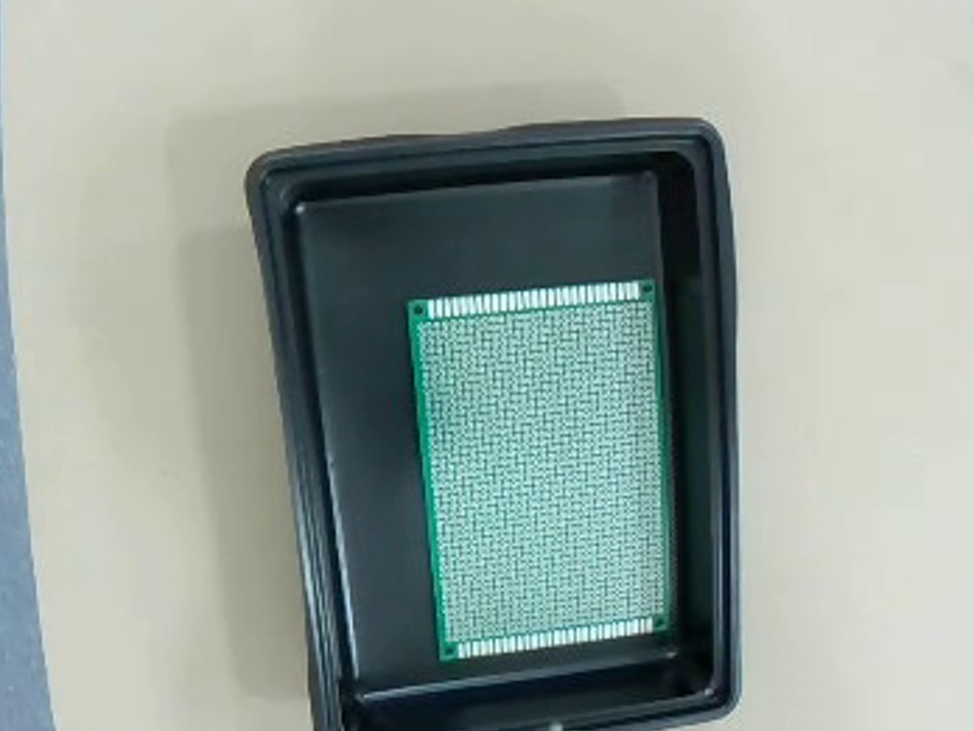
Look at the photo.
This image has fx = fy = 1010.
For the shallow black plastic tray seen at (370, 225), the width is 5.3 inches.
